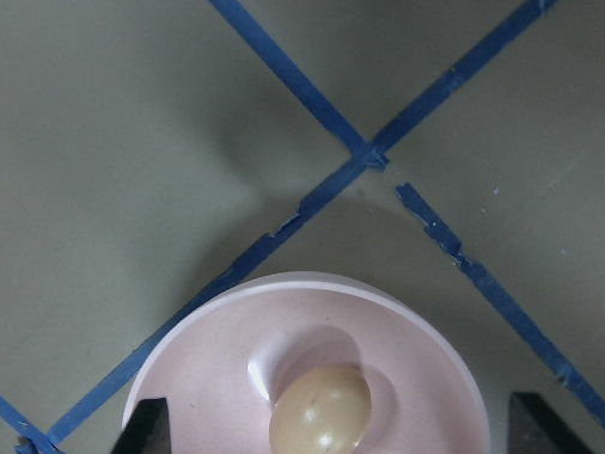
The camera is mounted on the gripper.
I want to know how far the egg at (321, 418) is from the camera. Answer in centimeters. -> 23.3 centimeters
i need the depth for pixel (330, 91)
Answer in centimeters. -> 23.7 centimeters
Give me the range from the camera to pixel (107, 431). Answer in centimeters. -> 27.8 centimeters
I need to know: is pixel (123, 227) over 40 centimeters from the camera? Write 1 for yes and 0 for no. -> 0
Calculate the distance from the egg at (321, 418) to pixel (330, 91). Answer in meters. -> 0.138 meters
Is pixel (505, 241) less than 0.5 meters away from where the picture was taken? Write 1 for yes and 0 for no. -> 1
